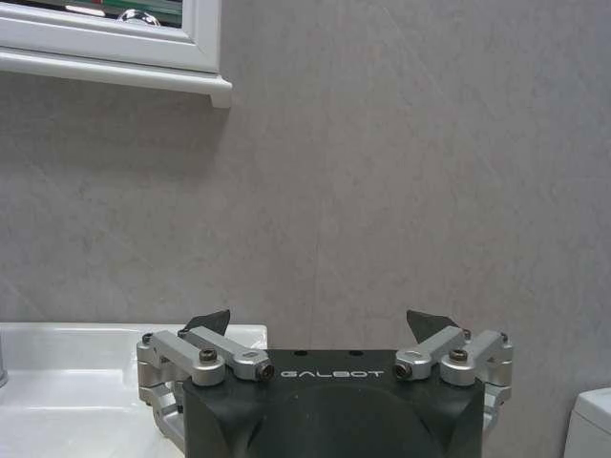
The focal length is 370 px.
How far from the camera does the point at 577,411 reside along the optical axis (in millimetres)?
769

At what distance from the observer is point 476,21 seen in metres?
0.64

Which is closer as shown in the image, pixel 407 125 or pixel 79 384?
pixel 79 384

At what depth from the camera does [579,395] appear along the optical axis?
30.56 inches

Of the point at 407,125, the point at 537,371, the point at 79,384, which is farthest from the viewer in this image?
the point at 537,371

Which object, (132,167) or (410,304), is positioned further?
(410,304)

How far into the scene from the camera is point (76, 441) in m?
0.46

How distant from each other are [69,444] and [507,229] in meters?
0.77

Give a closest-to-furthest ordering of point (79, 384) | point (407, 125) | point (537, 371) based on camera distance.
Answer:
point (79, 384) → point (407, 125) → point (537, 371)

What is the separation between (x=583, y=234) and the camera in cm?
73.2

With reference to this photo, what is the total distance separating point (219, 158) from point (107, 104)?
0.18 m

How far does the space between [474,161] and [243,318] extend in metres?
0.50

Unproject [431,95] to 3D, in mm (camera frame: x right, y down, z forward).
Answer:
(231, -238, 647)

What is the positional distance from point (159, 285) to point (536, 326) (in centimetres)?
73.0

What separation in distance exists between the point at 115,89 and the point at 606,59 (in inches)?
34.22

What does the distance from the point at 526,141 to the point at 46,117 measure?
812 mm

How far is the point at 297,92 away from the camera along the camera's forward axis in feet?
2.01

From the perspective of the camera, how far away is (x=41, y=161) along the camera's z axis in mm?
561

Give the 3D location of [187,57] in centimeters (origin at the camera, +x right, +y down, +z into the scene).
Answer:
(-14.4, -22.4, 47.6)

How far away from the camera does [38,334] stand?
1.873ft

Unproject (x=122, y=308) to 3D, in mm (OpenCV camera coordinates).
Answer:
(-293, 128, 615)

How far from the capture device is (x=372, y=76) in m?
0.63
